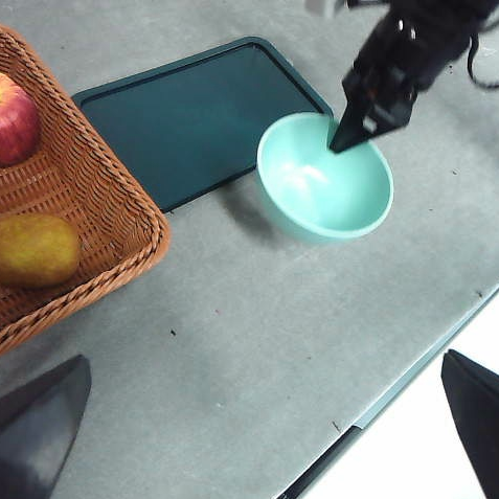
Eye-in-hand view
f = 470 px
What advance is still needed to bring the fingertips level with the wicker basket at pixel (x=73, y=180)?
32.2 cm
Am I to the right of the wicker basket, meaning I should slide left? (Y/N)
Y
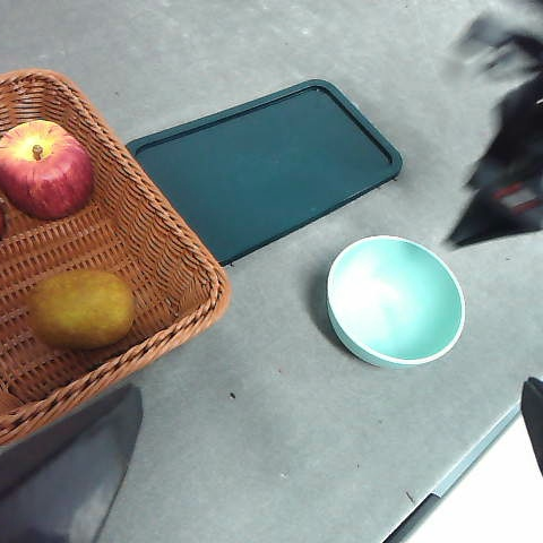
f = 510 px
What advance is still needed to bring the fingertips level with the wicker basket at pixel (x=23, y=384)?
21.5 cm
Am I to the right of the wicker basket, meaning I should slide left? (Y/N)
Y
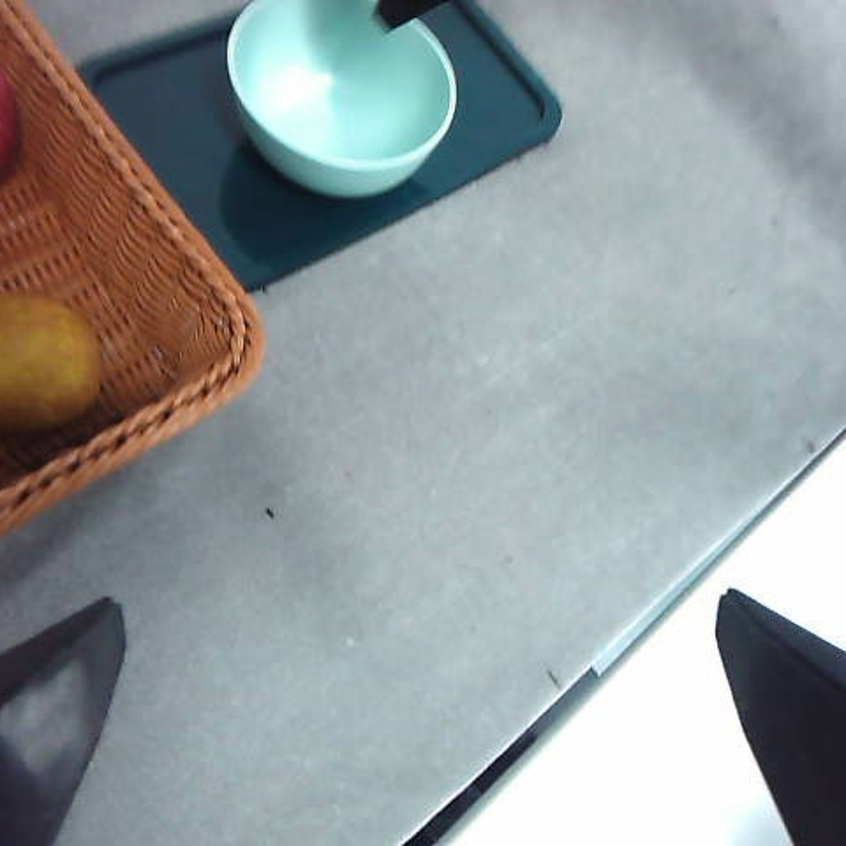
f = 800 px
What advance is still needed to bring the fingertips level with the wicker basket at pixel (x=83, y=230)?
29.8 cm
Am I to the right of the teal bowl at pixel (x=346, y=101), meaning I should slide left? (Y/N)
Y
